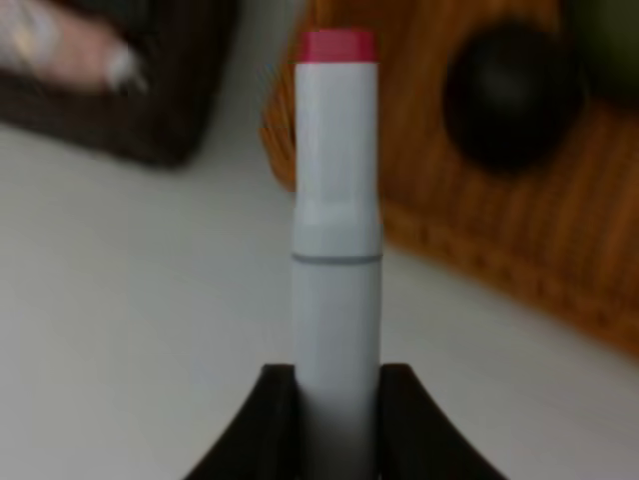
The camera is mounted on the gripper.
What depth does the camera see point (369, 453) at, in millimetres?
I'd estimate 105 millimetres.

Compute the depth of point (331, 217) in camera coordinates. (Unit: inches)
I'd say 3.9 inches.

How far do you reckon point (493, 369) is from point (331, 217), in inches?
Looks like 9.6 inches.

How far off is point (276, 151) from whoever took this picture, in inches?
Somewhere near 11.1 inches.

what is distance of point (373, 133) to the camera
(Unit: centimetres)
It's 9.9 centimetres away.

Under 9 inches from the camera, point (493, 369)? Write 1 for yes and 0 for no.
0

